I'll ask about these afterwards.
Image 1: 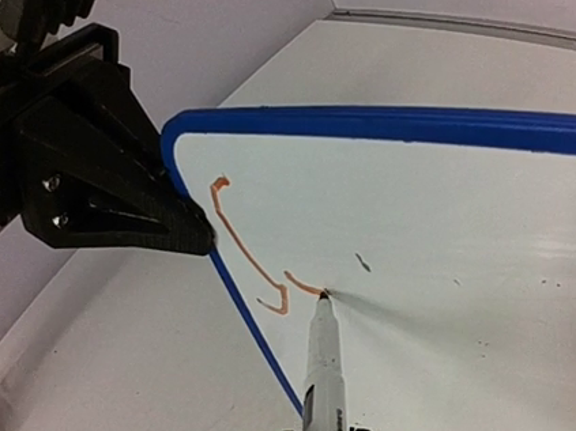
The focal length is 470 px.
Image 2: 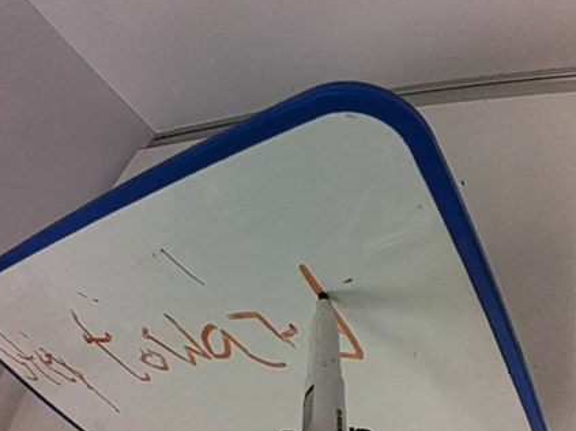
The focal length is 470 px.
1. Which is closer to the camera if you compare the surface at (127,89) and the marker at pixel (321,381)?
The marker at pixel (321,381)
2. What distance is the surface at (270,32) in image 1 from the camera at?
670 millimeters
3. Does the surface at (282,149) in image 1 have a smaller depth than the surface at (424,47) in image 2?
Yes
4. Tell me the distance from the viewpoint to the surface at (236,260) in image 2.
138 millimeters
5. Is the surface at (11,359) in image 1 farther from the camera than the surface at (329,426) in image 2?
Yes
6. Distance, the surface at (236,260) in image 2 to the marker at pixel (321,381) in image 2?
47 millimeters
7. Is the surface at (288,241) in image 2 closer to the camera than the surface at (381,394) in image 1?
Yes
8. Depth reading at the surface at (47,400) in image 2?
279 millimeters
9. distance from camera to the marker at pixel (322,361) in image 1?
113 millimeters
